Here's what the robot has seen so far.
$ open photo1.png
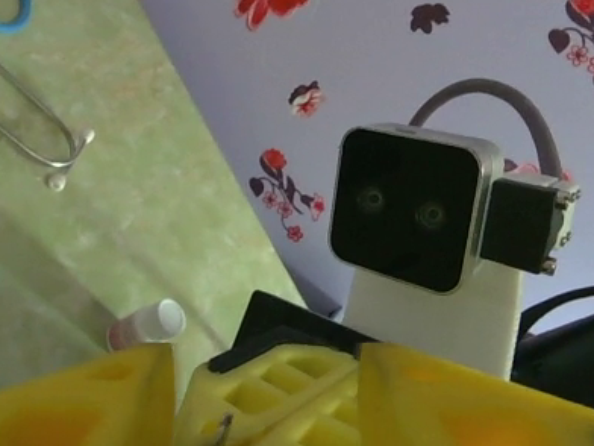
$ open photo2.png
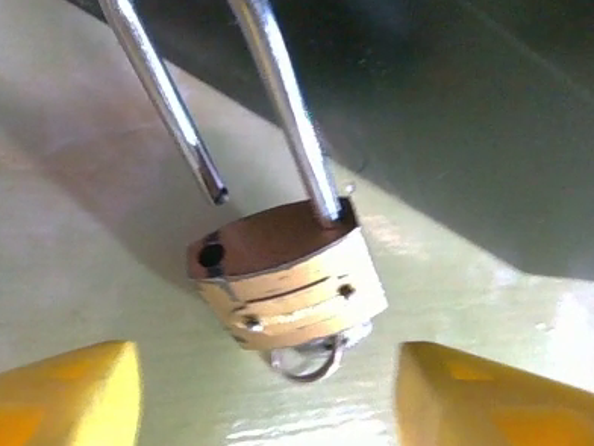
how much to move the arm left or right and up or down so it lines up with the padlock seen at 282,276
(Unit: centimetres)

0.2 cm right, then 1.4 cm up

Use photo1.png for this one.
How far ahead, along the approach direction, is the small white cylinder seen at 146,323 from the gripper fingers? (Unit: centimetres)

approx. 21.4 cm

